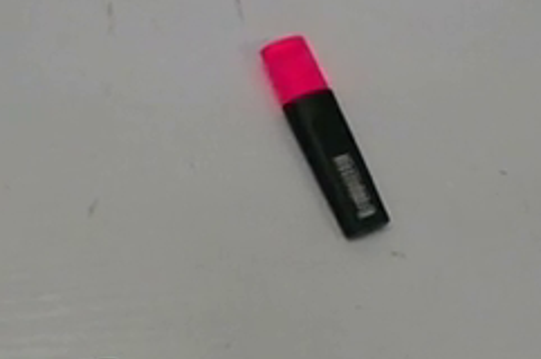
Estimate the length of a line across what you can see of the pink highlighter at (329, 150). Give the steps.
Physical span ≈ 10.7 cm
Edge pixels: (277, 39), (369, 233)
Span in pixels = sqrt((369 - 277)^2 + (233 - 39)^2) = 215 px
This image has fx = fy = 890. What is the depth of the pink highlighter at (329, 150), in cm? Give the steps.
Depth = focal length * physical span / span in pixels = 890 * 10.7 / 215 = 44.3 cm
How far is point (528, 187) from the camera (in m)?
0.462
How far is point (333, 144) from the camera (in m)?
0.421
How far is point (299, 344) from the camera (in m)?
0.402
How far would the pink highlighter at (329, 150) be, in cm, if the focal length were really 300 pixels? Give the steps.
Depth = focal length * physical span / span in pixels = 300 * 10.7 / 215 = 14.9 cm
